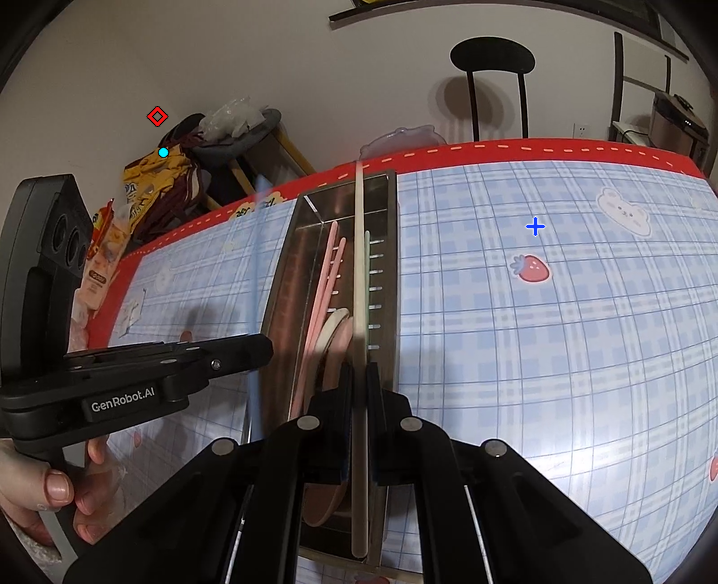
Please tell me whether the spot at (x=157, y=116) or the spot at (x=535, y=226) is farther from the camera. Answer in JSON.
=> {"result": "spot at (x=157, y=116)"}
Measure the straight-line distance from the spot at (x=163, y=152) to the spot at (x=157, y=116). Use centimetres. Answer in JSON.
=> {"result_cm": 32.5}
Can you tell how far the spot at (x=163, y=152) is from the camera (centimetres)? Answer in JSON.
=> {"result_cm": 65.7}
